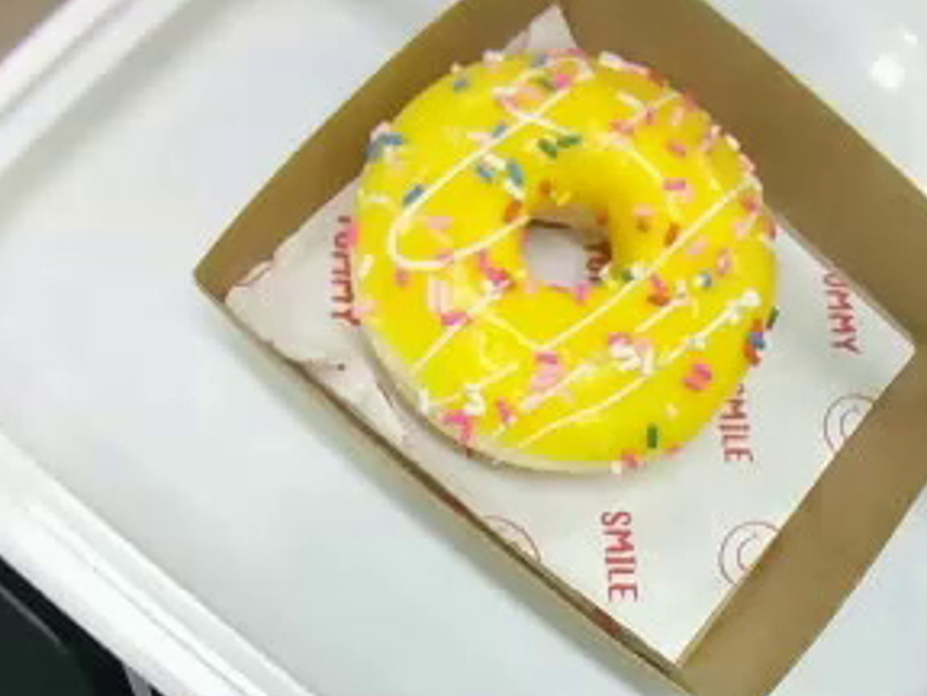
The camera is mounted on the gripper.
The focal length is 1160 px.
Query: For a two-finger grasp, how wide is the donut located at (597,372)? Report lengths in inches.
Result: Roughly 3.5in.
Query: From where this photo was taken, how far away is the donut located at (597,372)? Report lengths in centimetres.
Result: It's roughly 23.0cm from the lens.
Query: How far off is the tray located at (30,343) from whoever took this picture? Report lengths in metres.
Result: 0.235m.
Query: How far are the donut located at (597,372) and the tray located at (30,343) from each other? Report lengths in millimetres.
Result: Roughly 123mm in a straight line.
